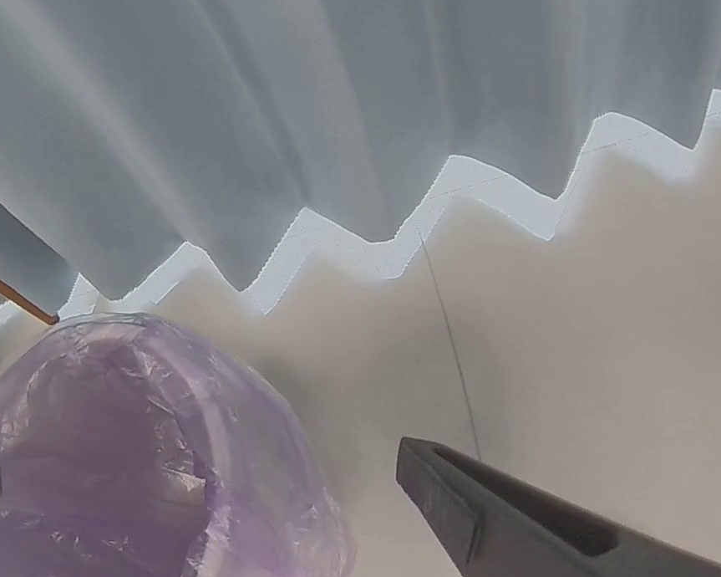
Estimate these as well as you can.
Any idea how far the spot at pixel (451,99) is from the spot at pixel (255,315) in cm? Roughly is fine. I get 34cm.
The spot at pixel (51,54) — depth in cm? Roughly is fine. It's 23cm away.
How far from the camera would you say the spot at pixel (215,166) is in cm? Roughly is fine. I'd estimate 40cm.
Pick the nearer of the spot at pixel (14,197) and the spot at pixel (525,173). Should be the spot at pixel (14,197).
